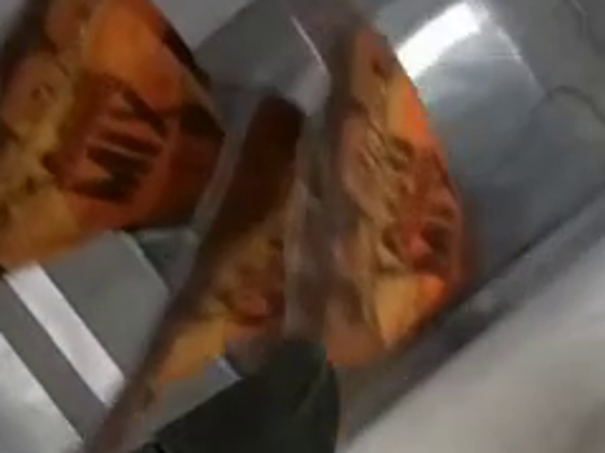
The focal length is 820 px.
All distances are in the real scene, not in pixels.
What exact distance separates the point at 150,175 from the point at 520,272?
0.392 feet

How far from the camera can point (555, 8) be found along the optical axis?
0.259 metres

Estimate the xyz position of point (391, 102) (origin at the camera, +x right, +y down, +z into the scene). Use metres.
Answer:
(0.020, -0.028, 0.184)

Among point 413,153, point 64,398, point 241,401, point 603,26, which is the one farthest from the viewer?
point 64,398

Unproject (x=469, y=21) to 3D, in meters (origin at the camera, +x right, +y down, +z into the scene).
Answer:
(0.055, -0.068, 0.265)

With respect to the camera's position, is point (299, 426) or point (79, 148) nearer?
point (299, 426)

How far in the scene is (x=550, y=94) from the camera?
0.852 feet

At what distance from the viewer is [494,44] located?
0.865 feet

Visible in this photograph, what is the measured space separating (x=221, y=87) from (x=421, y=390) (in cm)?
12.1

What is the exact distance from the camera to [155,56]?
215mm

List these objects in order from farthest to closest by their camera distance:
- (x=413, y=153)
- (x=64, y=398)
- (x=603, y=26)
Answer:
(x=64, y=398)
(x=603, y=26)
(x=413, y=153)

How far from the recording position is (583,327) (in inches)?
10.20

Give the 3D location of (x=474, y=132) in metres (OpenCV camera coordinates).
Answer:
(0.057, -0.031, 0.265)

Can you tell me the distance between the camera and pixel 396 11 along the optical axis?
270mm

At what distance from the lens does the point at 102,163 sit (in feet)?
0.683

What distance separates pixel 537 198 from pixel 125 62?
0.134m

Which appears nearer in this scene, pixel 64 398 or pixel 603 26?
pixel 603 26

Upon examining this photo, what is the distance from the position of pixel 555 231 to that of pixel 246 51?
4.66 inches

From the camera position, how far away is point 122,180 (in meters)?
0.218

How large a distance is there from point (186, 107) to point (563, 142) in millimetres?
119

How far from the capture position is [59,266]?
0.294 meters

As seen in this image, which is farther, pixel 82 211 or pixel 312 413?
pixel 82 211
